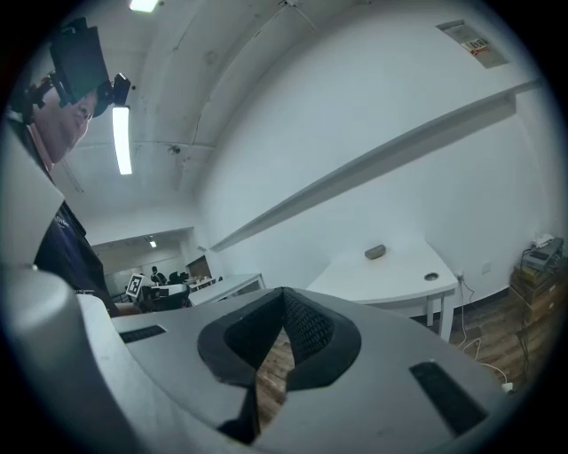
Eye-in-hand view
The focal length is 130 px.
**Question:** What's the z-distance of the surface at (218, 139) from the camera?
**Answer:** 213.1 centimeters

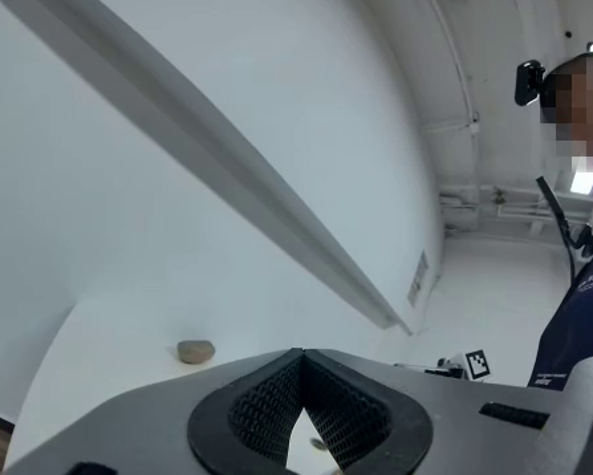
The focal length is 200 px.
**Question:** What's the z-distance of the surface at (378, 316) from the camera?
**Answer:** 183.7 centimeters

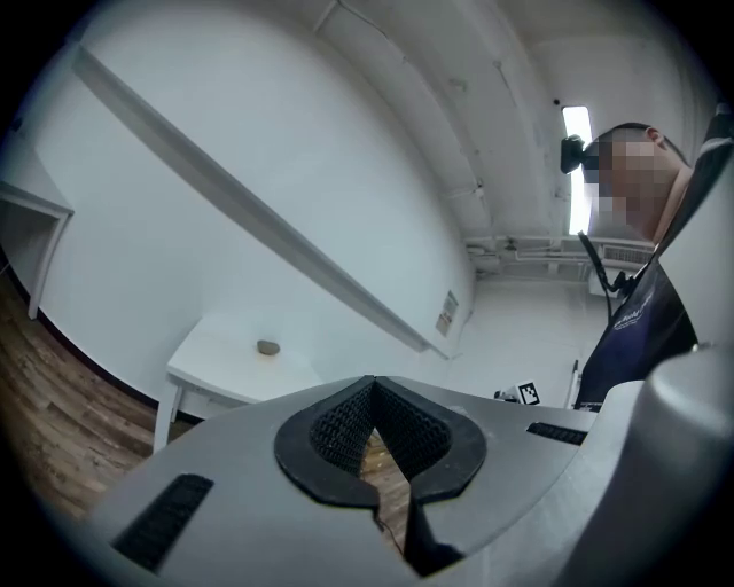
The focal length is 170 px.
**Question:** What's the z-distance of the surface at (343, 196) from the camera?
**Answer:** 118.0 centimeters

